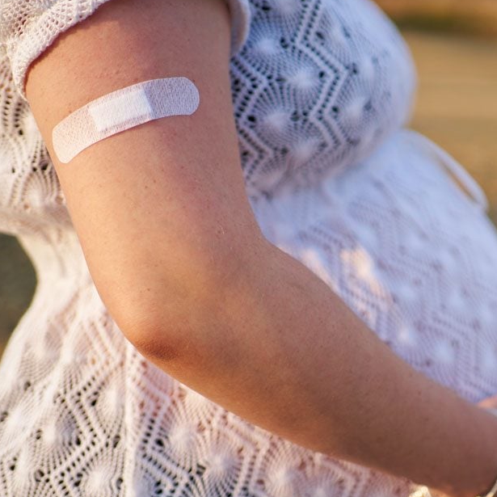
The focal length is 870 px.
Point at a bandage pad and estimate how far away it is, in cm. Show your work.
Pixel: (122, 111)
Edge pixels: (52, 141), (194, 85)
Span in the image = √((194 - 52)² + (141 - 85)²) = 153 px
True span ≈ 7.2 cm
Depth = focal length × true span / span in the image = 870 × 7.2 / 153 = 40.9 cm
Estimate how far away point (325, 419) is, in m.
0.469
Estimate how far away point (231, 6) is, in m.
0.465
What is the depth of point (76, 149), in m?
0.419
